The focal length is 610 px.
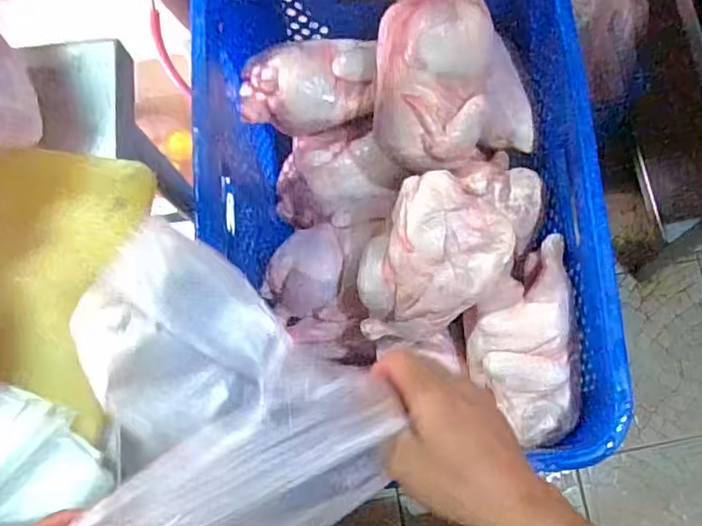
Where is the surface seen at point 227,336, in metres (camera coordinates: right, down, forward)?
(-0.071, 0.044, 0.362)

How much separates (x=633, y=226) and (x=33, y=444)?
129.8 centimetres

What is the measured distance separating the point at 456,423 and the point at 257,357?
125 mm

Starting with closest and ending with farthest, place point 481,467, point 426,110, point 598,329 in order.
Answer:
point 481,467 < point 598,329 < point 426,110

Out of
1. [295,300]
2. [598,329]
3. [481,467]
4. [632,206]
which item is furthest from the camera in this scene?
[632,206]

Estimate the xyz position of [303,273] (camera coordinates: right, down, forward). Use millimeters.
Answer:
(-50, 13, 671)

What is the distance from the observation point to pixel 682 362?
52.61 inches

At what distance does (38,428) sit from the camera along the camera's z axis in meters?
0.489

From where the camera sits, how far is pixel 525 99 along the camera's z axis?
25.58 inches

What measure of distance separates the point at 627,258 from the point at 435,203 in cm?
103.0

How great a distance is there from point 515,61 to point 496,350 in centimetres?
31.7

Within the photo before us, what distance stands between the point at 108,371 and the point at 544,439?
388mm

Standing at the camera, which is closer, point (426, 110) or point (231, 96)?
point (426, 110)

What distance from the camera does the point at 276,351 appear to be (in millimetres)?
368

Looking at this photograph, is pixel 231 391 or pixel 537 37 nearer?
pixel 231 391

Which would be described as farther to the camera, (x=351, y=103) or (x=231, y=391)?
(x=351, y=103)

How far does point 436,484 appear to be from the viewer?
0.352 m

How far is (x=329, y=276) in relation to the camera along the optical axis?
66.5 cm

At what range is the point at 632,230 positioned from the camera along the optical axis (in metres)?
1.394

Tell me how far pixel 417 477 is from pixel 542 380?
9.67 inches

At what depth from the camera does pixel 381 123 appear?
25.03 inches

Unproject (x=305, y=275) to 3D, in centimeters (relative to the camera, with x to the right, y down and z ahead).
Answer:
(-4.7, 1.4, 67.1)

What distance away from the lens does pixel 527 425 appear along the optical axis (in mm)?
558
